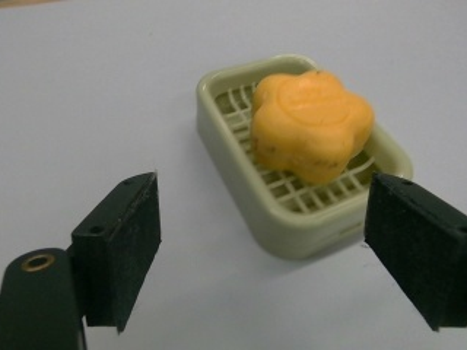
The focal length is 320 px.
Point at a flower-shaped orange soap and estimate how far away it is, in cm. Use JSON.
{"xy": [311, 126], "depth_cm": 14.8}
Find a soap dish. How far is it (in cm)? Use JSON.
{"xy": [301, 216], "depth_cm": 14.3}
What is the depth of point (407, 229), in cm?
7.9
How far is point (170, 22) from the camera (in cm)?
29.8
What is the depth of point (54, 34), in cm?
28.2
